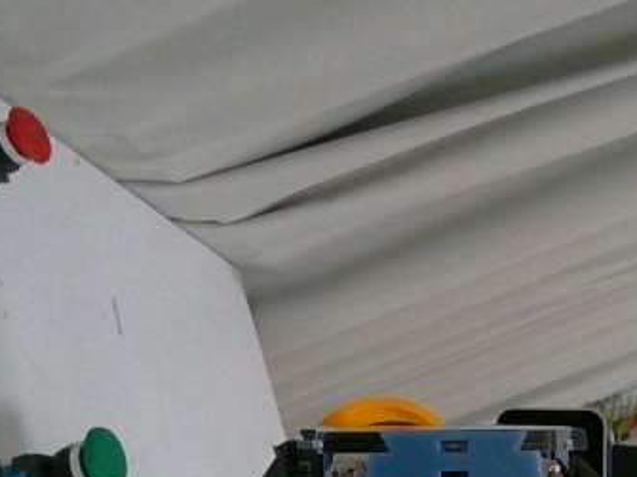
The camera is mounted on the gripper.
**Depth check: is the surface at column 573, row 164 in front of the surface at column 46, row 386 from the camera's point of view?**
No

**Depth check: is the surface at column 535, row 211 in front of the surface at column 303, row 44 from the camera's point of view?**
No

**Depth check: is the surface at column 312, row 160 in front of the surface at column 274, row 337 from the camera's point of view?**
Yes

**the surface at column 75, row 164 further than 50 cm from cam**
Yes

